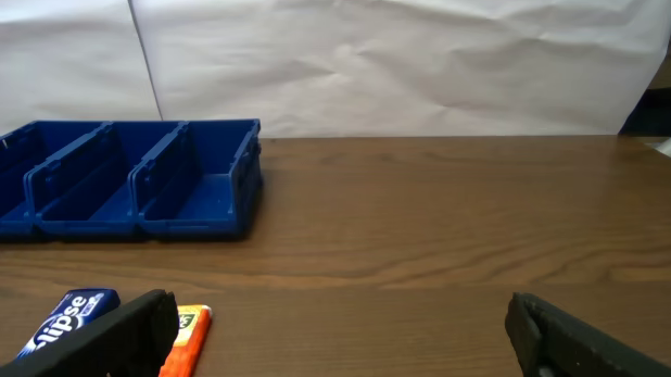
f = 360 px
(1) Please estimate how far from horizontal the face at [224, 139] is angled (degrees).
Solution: 88
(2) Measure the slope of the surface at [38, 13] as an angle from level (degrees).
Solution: 88
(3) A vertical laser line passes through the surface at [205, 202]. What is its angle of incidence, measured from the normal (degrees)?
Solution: 1
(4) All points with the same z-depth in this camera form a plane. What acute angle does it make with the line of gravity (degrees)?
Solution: 32
